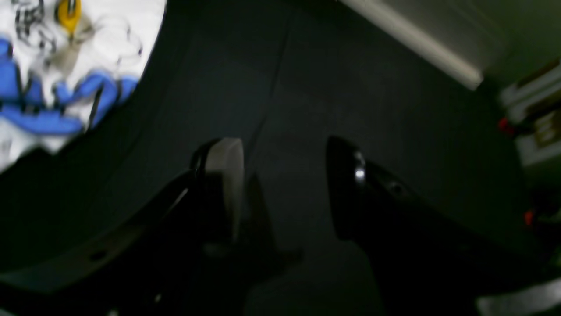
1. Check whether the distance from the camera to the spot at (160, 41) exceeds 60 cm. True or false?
False
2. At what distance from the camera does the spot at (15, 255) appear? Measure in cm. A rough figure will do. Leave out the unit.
16
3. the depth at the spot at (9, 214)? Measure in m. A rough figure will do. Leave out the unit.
0.16
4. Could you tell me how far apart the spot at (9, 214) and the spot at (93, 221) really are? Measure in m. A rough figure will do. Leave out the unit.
0.05
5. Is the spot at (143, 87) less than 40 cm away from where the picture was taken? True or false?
True
